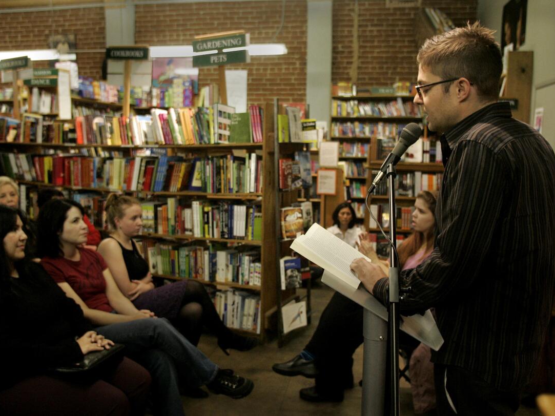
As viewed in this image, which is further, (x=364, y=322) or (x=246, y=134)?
(x=246, y=134)

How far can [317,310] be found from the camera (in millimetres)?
4533

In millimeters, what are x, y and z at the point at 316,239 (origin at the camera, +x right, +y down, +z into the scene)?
(121, 97, 1371)

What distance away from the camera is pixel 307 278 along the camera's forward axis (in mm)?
3897

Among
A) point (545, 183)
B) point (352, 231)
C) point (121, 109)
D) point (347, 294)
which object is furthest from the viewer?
point (121, 109)

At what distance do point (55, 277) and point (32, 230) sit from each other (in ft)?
1.32

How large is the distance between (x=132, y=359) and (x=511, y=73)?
4957mm

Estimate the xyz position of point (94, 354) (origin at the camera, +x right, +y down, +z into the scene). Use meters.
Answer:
(-0.78, 0.63, 1.91)

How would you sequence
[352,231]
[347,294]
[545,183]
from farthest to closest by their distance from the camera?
[352,231] > [347,294] > [545,183]

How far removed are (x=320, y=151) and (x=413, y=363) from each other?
4130mm

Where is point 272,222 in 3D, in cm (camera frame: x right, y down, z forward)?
(-4, 12, 368)

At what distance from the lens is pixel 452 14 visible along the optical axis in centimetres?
798

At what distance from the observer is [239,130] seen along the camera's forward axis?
368cm

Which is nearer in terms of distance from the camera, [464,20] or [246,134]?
[246,134]

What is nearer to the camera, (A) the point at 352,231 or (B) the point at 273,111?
(B) the point at 273,111

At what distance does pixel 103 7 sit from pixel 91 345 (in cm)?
925

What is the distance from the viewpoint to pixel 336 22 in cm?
836

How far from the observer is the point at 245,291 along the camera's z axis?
3826 mm

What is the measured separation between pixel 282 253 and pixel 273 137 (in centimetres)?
96

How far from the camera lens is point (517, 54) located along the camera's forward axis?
5193 millimetres

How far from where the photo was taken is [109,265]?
272 centimetres

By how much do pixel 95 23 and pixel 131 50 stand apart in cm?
538

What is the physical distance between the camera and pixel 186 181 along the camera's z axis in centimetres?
392
